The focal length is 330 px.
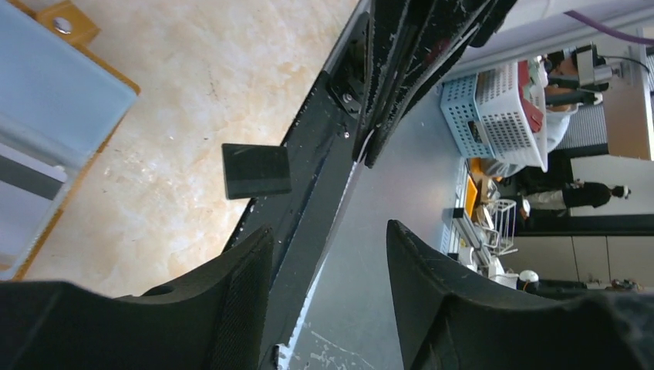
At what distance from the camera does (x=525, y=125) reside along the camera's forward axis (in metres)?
0.720

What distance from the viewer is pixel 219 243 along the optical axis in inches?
11.87

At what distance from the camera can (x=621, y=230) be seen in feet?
12.472

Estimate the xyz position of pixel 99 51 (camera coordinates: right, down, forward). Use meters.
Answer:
(-0.168, -0.096, 0.237)

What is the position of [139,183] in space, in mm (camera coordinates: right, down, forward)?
(-146, -1, 251)

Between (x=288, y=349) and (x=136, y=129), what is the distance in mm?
256

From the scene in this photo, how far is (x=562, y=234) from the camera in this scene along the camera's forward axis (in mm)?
4119

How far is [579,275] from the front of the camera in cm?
407.1

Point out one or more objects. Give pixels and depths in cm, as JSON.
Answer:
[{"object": "small metal snap stud", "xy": [62, 25], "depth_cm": 19.9}]

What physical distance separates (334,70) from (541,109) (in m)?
0.731

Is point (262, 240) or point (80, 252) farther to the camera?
point (80, 252)

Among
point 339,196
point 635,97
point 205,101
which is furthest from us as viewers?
point 635,97

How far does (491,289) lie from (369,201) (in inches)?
17.06

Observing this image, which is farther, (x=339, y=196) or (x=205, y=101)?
(x=339, y=196)

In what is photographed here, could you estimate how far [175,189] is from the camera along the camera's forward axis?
27.3 cm

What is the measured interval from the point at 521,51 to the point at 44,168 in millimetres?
793

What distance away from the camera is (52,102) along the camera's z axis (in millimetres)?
200

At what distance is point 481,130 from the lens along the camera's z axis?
2.632 feet
